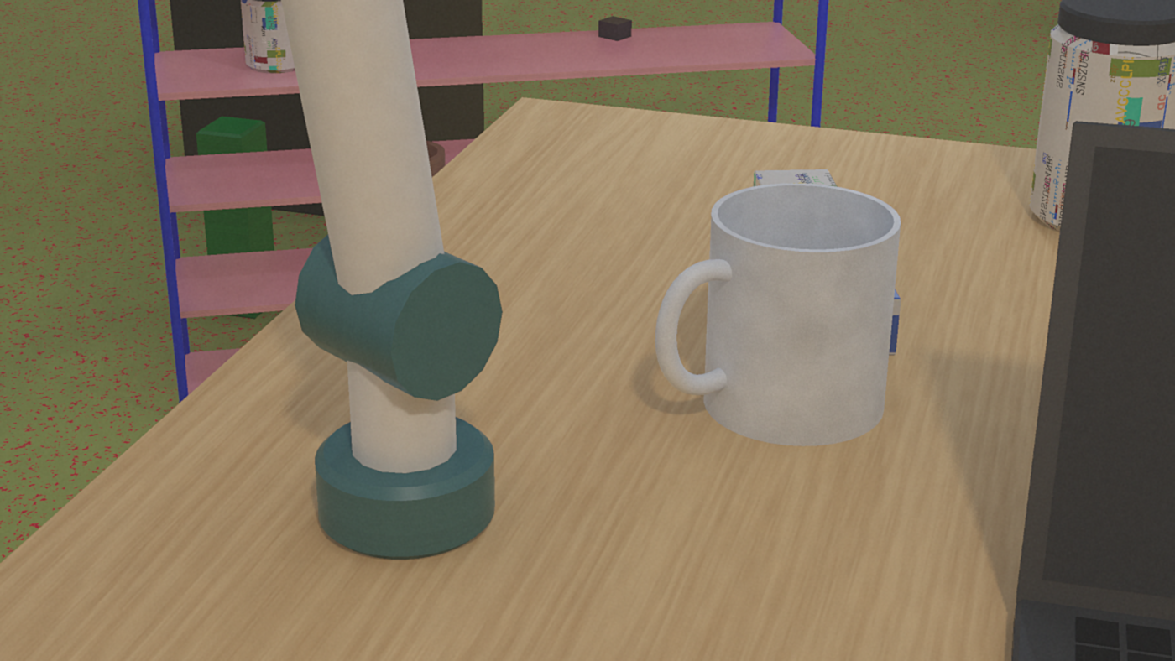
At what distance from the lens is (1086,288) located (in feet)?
2.197

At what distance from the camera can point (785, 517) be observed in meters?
0.766

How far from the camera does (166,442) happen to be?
32.43 inches

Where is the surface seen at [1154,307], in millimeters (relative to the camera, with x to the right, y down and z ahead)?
(216, -9, 664)

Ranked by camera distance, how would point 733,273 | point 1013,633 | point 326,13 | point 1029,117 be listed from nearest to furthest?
point 326,13 → point 1013,633 → point 733,273 → point 1029,117

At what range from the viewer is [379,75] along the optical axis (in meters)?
0.648

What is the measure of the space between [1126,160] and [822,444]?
0.733 feet

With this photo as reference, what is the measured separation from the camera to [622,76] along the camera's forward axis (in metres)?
3.547

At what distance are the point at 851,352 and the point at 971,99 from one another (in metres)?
2.732

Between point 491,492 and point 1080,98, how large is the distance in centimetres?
48.2

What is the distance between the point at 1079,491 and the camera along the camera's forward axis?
67.9 centimetres

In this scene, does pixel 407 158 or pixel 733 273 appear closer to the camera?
pixel 407 158

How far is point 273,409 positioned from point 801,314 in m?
0.262

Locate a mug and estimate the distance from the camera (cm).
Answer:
(791,314), 79.7 cm

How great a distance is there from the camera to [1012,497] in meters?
0.783

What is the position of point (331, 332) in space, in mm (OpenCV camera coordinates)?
(-104, 1, 711)

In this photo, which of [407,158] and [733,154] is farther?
[733,154]

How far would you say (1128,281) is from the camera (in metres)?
0.666
